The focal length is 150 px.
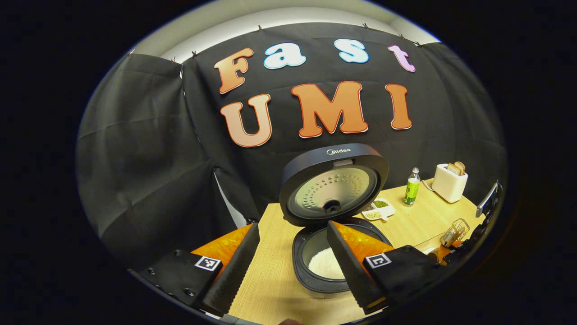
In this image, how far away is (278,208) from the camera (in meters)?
0.78

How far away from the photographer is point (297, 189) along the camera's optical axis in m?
0.25

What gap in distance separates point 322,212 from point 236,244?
28.2cm

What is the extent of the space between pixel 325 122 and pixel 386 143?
1.173 ft

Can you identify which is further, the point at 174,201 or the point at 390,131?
the point at 390,131

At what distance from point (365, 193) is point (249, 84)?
2.577 ft

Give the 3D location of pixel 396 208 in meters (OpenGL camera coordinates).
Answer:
(0.509, -0.236, -0.505)

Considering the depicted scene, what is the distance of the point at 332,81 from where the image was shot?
1.879ft

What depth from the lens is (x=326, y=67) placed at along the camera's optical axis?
55.3cm

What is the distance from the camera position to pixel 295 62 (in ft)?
1.89

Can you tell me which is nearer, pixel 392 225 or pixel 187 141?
pixel 392 225

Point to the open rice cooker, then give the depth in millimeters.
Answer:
[322, 265], 295 millimeters

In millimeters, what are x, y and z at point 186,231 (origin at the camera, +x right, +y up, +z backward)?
(-535, -405, -537)

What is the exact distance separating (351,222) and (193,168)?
0.84 meters

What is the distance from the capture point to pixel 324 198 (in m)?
0.30

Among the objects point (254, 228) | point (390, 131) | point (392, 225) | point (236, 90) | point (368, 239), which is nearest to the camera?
point (368, 239)

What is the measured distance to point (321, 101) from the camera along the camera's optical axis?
612mm

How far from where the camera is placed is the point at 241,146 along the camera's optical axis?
31.80 inches
